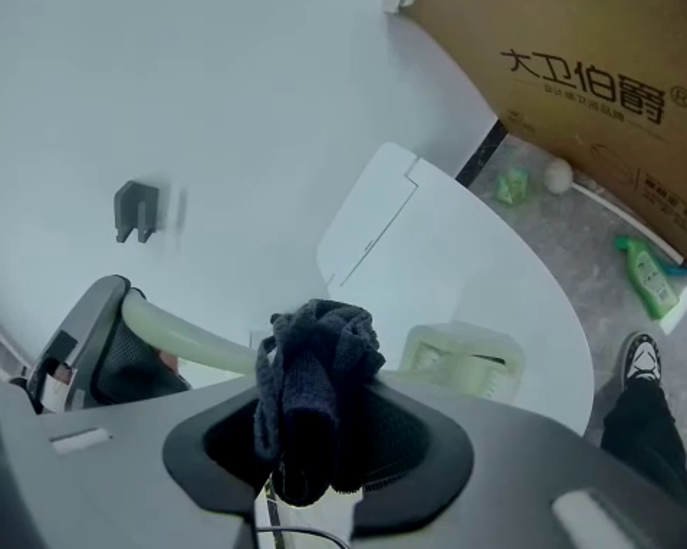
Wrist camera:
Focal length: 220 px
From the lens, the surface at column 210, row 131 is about 43 cm away.
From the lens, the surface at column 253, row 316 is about 105 cm away.
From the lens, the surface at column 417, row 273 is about 39 cm away.
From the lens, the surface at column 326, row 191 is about 68 cm away.
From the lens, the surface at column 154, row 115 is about 34 cm away.
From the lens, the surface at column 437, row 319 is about 34 cm away.
